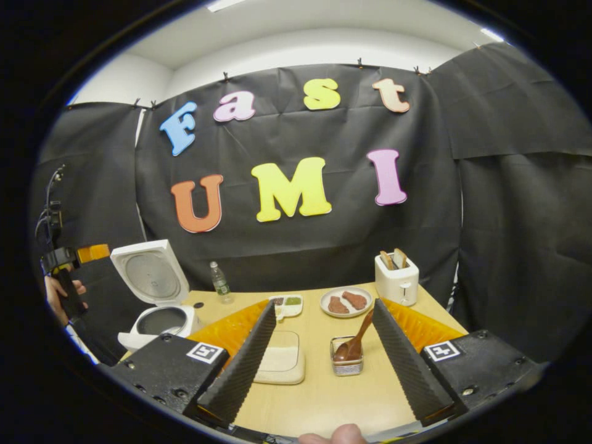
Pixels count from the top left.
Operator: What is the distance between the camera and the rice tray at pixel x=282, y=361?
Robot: About 0.418 m from the camera.
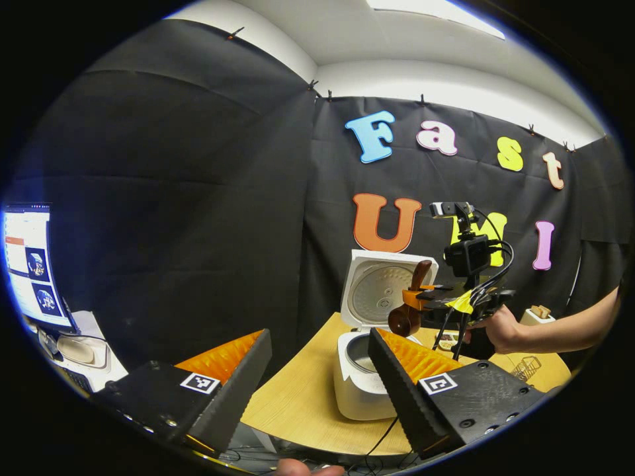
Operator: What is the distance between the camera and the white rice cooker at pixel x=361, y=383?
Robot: About 0.247 m from the camera.
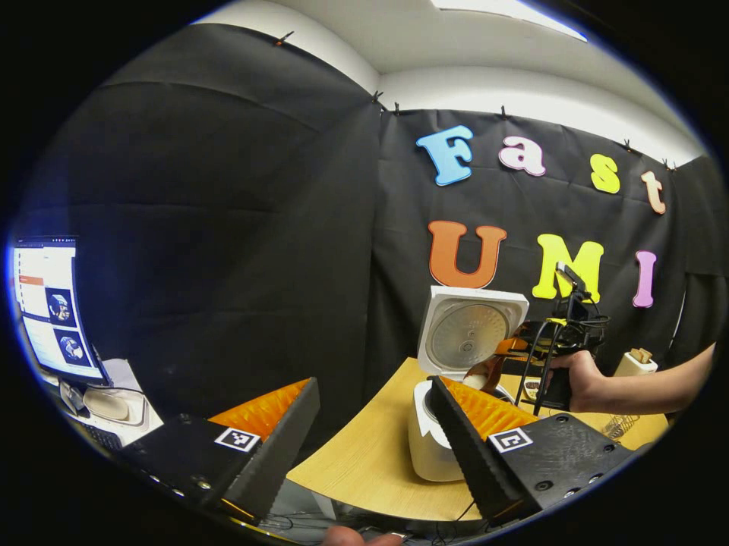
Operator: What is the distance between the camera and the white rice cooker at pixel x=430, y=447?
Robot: About 0.247 m from the camera.
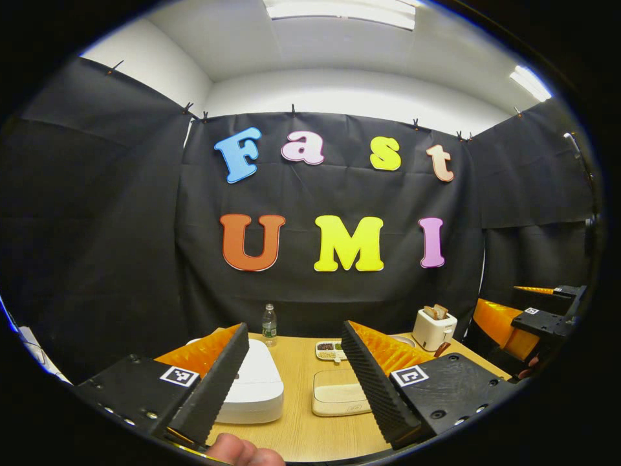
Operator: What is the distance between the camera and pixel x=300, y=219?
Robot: About 0.936 m from the camera.
